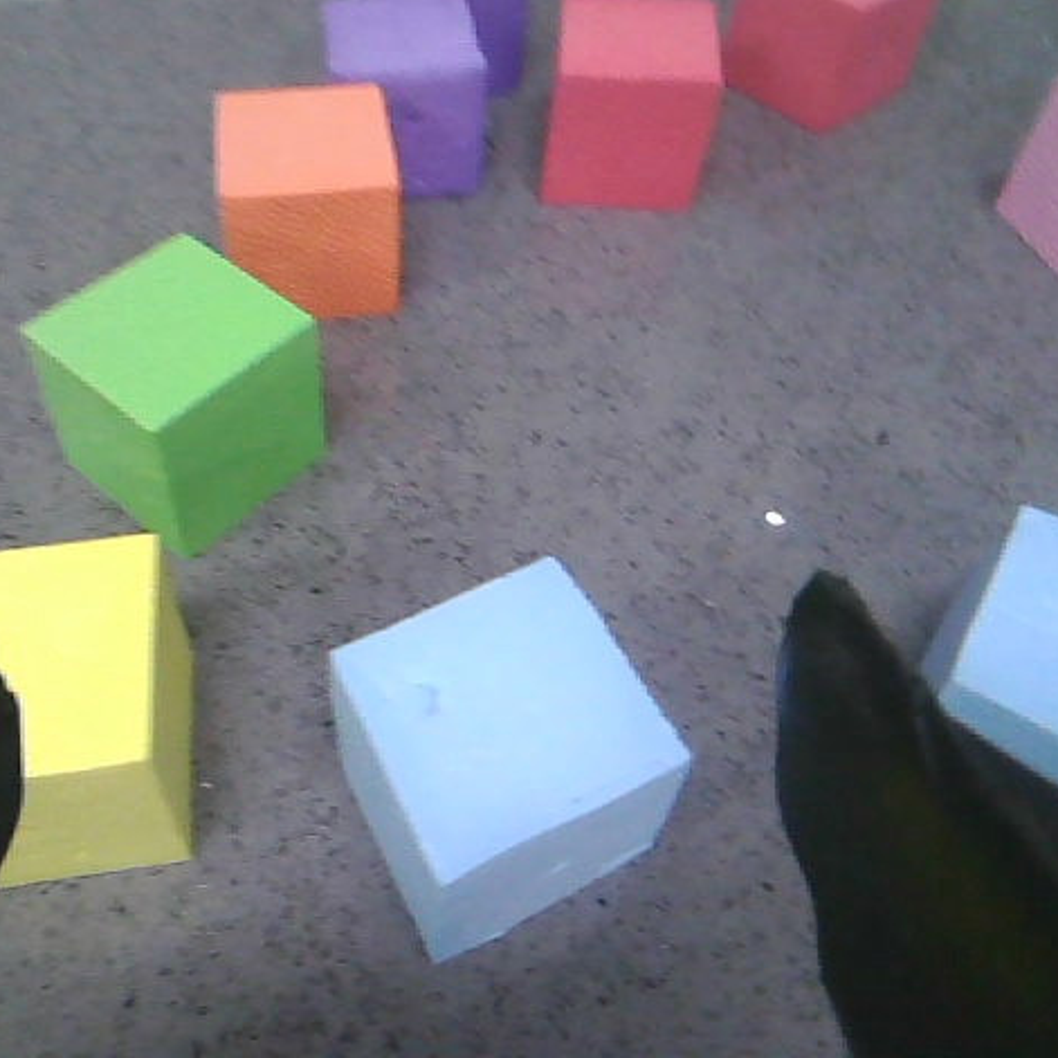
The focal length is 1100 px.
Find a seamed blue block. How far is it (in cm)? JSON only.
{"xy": [502, 746], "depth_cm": 23.8}
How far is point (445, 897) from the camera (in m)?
0.227
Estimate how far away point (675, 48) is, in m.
0.416
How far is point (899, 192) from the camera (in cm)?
45.3
